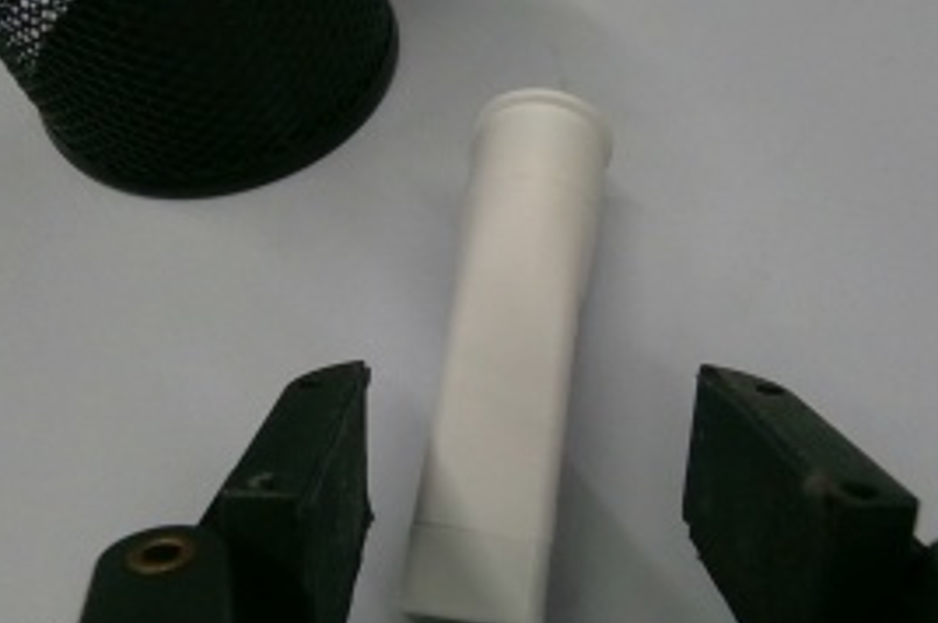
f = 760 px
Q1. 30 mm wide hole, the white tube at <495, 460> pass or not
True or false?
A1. True.

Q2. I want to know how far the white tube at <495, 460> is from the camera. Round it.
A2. 0.11 m.

